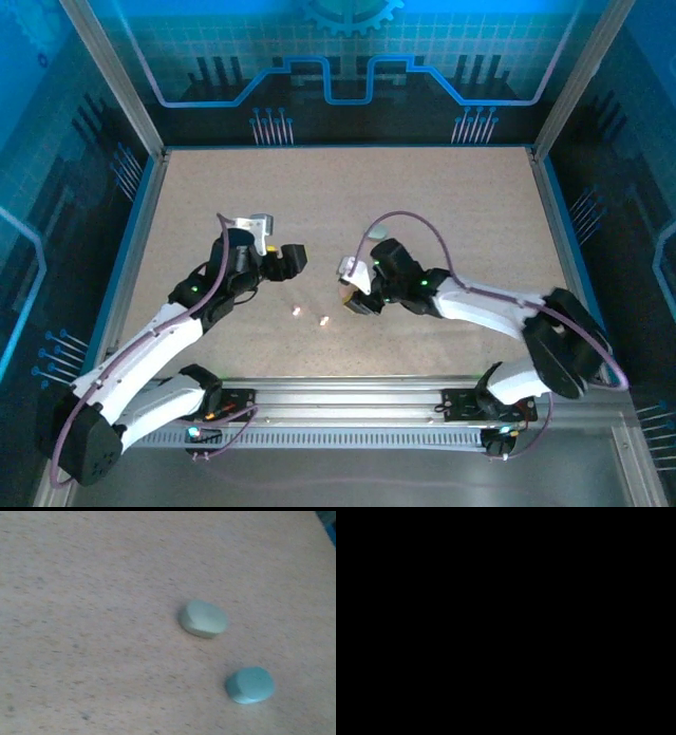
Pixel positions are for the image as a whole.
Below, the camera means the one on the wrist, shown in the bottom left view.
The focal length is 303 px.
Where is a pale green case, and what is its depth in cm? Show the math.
Location: (204, 618)
Opposite edges: (179, 611), (226, 627)
Size in pixels = sqrt((226 - 179)^2 + (627 - 611)^2) = 50 px
Physical size: about 6.2 cm
Distance from the camera = focal length * physical size / size in pixels = 303 * 6.2 / 50 = 37.6 cm
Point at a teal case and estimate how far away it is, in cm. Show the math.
Location: (251, 684)
Opposite edges: (246, 668), (252, 702)
Size in pixels = sqrt((252 - 246)^2 + (702 - 668)^2) = 35 px
Physical size: about 4.1 cm
Distance from the camera = focal length * physical size / size in pixels = 303 * 4.1 / 35 = 35.5 cm
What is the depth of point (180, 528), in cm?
46.5
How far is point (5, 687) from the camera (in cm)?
25.9
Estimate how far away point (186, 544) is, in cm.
45.4
